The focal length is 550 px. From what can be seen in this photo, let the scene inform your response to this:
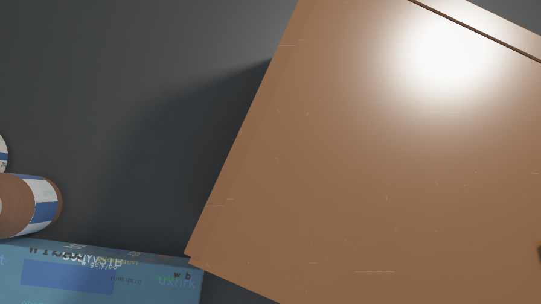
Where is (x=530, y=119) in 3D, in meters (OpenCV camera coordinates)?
(0.139, -0.017, 0.293)

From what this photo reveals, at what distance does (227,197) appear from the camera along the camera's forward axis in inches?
10.85

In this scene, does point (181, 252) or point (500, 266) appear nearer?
point (500, 266)

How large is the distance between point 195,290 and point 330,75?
0.240 meters

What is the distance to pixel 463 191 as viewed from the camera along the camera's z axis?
0.287 m

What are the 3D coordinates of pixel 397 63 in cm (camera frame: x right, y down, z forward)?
(6.7, -4.7, 28.9)

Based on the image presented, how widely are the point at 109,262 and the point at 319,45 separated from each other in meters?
0.263

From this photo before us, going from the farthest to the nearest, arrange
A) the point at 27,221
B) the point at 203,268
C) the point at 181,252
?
the point at 181,252 > the point at 27,221 > the point at 203,268

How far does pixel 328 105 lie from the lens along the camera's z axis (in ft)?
0.931

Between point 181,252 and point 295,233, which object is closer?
point 295,233

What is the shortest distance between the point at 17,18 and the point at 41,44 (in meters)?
0.034

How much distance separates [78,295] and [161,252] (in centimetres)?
9.1

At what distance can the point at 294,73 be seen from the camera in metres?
0.283

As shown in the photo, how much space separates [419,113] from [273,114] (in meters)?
0.077

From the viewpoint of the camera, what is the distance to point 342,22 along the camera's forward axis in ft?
0.944

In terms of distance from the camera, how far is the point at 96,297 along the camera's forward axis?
0.438 metres

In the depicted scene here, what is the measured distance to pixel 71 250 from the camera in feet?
1.485

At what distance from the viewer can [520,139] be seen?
11.48 inches

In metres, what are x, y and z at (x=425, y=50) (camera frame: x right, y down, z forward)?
(0.082, -0.054, 0.291)

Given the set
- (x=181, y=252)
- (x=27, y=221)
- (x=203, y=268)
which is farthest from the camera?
(x=181, y=252)

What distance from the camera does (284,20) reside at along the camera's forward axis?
1.755 feet

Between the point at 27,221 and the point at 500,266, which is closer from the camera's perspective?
the point at 500,266

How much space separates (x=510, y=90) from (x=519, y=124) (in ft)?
0.061
